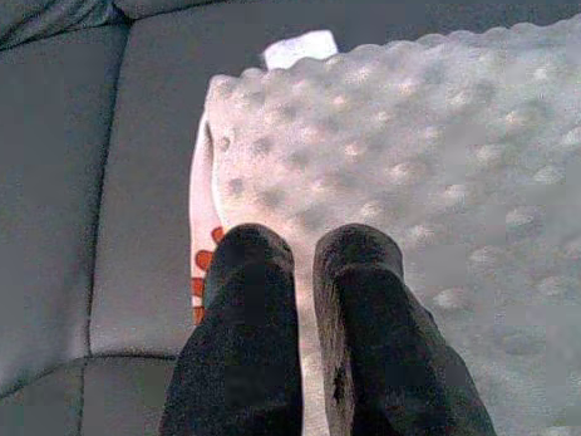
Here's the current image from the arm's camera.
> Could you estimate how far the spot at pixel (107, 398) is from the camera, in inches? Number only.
8.5
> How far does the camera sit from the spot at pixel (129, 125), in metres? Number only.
0.314
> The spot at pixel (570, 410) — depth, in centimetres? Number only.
10.0
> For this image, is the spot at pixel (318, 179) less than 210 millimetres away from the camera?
yes
